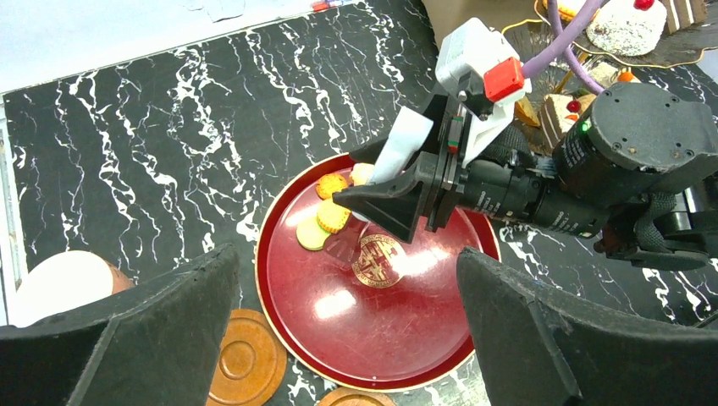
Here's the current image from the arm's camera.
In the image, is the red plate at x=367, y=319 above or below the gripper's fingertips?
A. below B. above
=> A.
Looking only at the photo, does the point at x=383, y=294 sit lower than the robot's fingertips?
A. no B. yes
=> B.
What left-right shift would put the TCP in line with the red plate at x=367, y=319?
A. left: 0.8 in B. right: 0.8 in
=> B.
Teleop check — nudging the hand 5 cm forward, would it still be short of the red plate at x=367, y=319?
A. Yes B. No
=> A.
